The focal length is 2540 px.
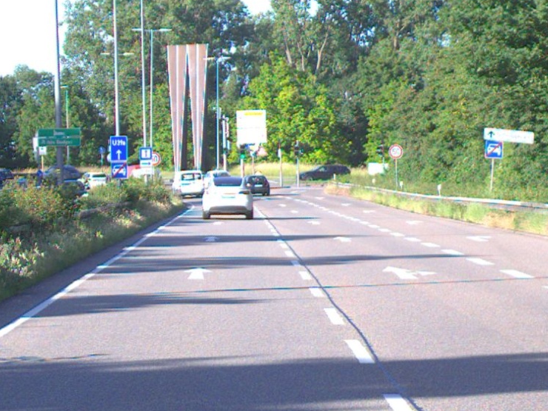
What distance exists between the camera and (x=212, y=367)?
20.1 m

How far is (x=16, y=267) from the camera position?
33508mm

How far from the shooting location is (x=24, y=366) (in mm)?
20218

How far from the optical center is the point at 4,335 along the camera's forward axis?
24615 millimetres

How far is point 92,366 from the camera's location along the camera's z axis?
2023cm

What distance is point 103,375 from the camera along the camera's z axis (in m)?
19.5

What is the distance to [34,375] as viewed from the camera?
19.4 m
